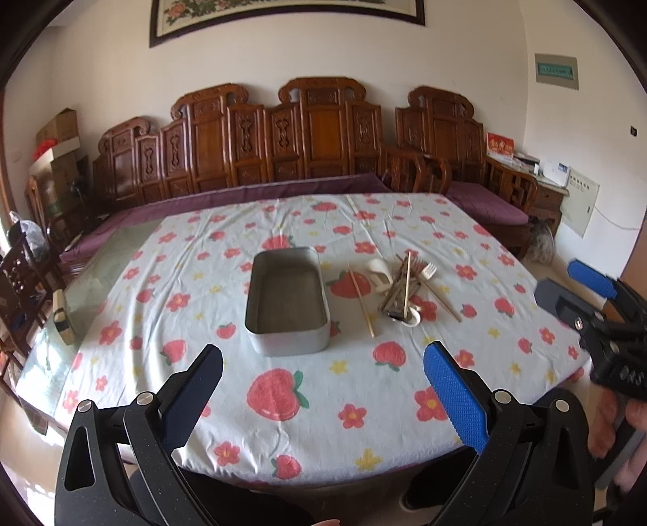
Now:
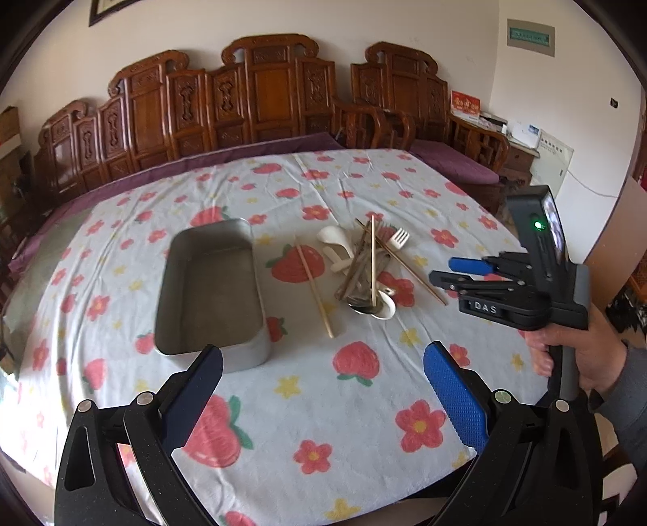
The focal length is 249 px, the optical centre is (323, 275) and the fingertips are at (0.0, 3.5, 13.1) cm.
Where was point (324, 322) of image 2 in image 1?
[368, 326]
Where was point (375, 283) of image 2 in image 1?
[407, 302]
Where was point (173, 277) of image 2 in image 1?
[255, 287]
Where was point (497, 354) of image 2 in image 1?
[498, 361]
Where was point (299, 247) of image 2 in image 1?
[352, 273]
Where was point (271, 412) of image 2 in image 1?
[325, 384]
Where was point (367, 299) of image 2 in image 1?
[400, 312]
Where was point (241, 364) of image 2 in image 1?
[306, 349]
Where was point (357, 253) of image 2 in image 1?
[395, 280]
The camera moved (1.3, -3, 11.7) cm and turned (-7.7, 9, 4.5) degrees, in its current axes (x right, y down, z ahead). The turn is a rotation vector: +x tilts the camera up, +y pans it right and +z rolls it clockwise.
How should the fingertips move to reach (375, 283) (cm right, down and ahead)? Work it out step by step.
Same point in image 1: (407, 302)
Lens distortion: too large to triangulate
Depth by eye: about 31.8 cm
Right of the camera: about 6.8 cm
Down from the camera: about 1.0 cm
From the fingertips = (right, down, depth) - fingertips = (6.8, 1.0, 31.8) - (0.0, 3.5, 13.1) = (6.8, -2.5, 18.7) cm
If I closed now, would that point be between the fingertips? no
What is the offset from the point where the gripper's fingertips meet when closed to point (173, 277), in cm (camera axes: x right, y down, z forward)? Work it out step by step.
Same point in image 1: (255, 287)
Lens distortion: too large to triangulate
Depth by eye: about 28.9 cm
Right of the camera: about -20.0 cm
Down from the camera: about 0.3 cm
From the fingertips = (right, down, depth) - fingertips = (-20.0, 0.3, 28.9) - (0.0, 3.5, 13.1) = (-20.0, -3.2, 15.8) cm
If I closed now, would that point be between the fingertips? no
